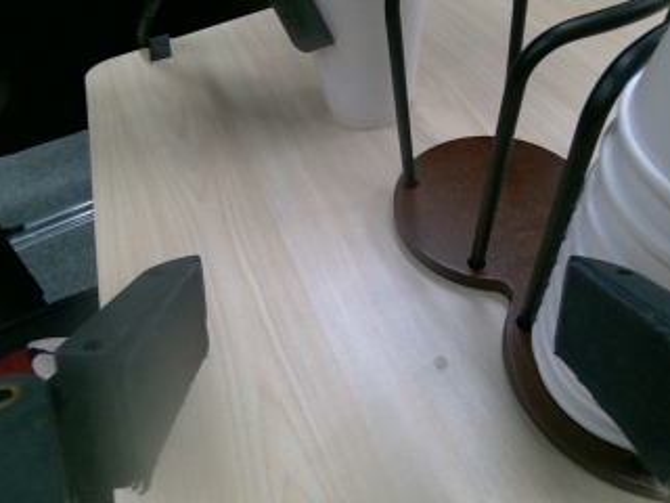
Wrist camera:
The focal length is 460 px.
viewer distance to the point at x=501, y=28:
0.372 meters
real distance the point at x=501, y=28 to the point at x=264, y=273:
0.289 meters
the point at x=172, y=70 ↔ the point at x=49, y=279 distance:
0.970 meters
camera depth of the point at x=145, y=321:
0.073 meters
